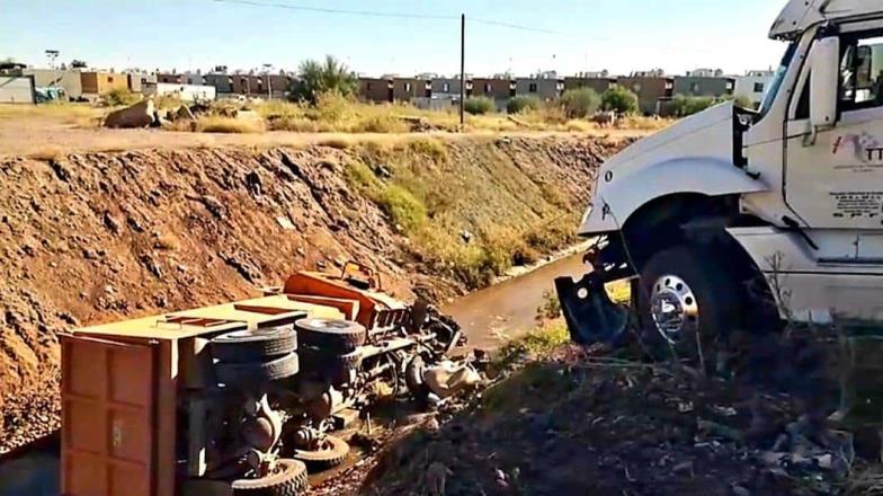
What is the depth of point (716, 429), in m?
5.805
